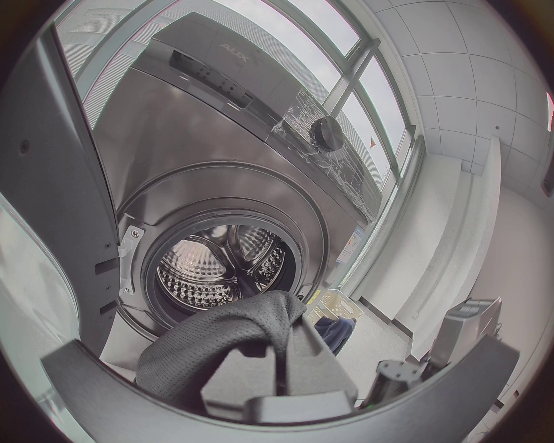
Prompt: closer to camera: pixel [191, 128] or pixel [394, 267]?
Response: Pixel [191, 128]

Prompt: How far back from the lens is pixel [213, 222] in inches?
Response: 8.1 inches

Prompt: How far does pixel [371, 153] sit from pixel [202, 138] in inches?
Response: 73.0 inches

